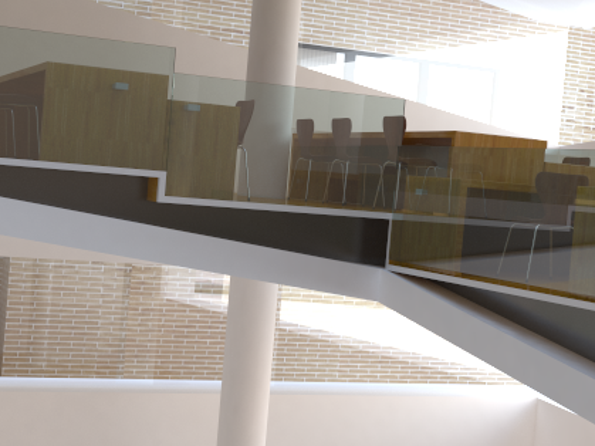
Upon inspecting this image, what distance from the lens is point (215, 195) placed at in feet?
26.2

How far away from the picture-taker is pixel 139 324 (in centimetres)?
1271

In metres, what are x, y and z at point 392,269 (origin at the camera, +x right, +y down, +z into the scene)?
(0.64, 0.31, 8.40)

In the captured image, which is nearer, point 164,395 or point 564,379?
point 564,379

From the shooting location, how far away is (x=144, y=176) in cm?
808

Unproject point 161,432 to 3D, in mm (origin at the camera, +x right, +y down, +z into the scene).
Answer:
(-1360, 2093, 12607)

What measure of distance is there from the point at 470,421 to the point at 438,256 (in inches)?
252

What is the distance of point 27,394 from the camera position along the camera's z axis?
476 inches

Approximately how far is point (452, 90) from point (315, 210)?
236 inches

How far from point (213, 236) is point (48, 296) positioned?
454 cm

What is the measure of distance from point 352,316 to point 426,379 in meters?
1.18

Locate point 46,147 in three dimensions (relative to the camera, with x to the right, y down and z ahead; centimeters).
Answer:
(-150, -45, 758)

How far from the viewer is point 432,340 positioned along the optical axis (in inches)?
549

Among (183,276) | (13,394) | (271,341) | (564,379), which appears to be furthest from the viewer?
(183,276)

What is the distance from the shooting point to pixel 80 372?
1252cm

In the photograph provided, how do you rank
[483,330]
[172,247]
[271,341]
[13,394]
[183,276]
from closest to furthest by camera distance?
[483,330], [172,247], [271,341], [13,394], [183,276]

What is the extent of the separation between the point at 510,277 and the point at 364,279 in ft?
4.75

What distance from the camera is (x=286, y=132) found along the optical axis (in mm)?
8135

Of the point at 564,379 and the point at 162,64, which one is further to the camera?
the point at 162,64

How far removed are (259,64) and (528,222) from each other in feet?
14.2

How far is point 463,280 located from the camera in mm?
7628

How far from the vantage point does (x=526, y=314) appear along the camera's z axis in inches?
293
